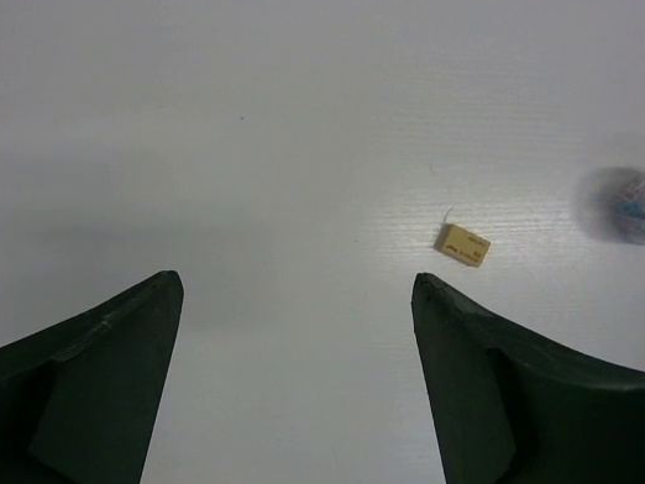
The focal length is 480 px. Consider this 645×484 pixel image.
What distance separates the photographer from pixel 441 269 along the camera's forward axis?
37.4cm

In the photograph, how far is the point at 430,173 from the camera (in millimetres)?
370

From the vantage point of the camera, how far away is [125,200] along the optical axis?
1.178ft

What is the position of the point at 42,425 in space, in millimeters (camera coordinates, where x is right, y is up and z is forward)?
(-44, -29, 75)

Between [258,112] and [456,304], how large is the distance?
11.12 inches

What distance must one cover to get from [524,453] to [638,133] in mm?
391

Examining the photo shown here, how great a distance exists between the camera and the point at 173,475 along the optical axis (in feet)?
1.217

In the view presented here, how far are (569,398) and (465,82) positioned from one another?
348 mm

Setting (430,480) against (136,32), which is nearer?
(136,32)

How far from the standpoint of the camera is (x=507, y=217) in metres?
0.374

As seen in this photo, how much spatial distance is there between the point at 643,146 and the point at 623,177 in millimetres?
29

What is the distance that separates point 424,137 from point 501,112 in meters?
0.063

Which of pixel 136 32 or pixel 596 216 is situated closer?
pixel 136 32

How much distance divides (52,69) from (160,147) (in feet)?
0.327

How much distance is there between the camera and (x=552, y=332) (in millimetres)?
381

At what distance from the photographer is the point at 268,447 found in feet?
1.225

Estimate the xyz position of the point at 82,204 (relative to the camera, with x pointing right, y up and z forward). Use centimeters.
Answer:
(-18.1, 2.8, 35.8)

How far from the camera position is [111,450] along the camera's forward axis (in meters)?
0.101

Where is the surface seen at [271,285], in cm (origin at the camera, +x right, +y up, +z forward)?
(-3.9, -3.3, 36.8)

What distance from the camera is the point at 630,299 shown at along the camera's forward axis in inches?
15.07

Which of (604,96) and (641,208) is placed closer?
(641,208)
